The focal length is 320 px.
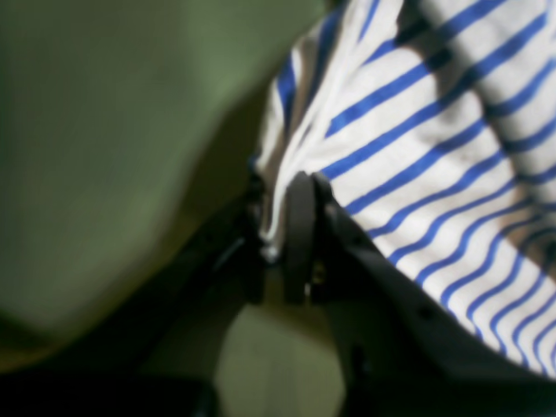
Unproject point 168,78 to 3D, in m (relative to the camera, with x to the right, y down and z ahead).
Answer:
(-0.045, -0.054, 0.131)

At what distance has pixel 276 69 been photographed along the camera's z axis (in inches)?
5.58

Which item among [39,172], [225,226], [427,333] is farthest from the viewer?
[39,172]

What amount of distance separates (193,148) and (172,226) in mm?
34

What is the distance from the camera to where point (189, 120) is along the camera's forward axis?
13.4cm

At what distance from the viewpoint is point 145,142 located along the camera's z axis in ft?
0.427

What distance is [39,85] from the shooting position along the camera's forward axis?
120 millimetres

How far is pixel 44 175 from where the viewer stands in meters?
0.122

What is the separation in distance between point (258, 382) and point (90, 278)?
88 millimetres

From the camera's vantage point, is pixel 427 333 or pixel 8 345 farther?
pixel 8 345

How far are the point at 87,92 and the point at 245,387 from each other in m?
0.145

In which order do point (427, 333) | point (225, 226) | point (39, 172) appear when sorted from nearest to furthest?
point (427, 333)
point (225, 226)
point (39, 172)

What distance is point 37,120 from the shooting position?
12.0 centimetres

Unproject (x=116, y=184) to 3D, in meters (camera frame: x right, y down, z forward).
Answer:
(-0.066, -0.010, 0.128)

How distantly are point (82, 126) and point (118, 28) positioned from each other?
42mm

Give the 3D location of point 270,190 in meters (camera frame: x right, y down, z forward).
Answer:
(-0.003, -0.006, 0.106)

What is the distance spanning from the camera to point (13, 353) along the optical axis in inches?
4.84

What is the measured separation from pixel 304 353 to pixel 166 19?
0.529 feet

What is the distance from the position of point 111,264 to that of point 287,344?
0.286 feet

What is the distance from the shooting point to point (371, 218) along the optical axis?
0.460ft

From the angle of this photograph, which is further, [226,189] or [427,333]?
[226,189]

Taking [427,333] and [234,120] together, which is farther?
[234,120]

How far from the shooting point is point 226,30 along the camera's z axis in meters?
0.136
